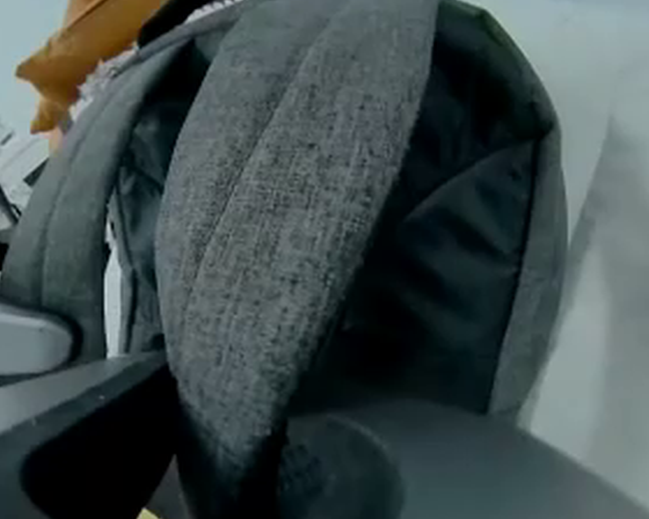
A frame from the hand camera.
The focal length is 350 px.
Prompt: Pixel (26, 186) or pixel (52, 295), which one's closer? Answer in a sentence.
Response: It looks like pixel (52, 295) is nearer.

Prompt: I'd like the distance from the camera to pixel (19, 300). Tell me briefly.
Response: Approximately 5.0 inches.

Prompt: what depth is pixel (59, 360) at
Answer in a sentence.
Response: It's about 4.7 inches away.

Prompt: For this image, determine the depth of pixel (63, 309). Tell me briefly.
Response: 5.1 inches from the camera.

